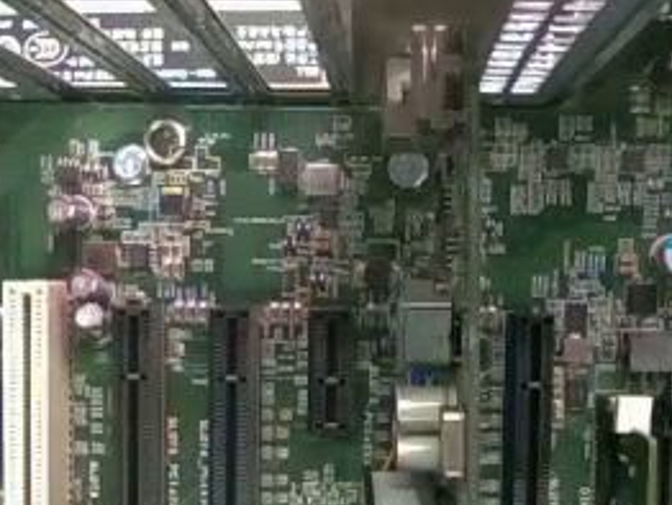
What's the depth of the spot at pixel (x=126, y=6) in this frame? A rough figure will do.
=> 15 centimeters
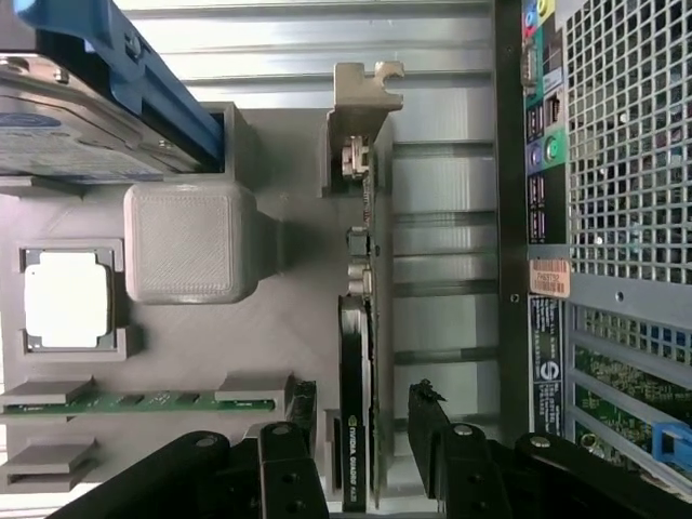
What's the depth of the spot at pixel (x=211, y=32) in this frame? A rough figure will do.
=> 24 centimeters
